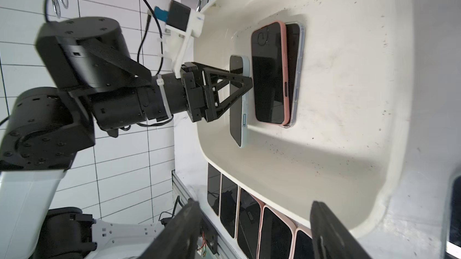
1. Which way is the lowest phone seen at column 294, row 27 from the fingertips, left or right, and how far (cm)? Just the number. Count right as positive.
5.4
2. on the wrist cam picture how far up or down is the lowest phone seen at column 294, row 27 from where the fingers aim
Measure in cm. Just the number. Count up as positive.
6.4
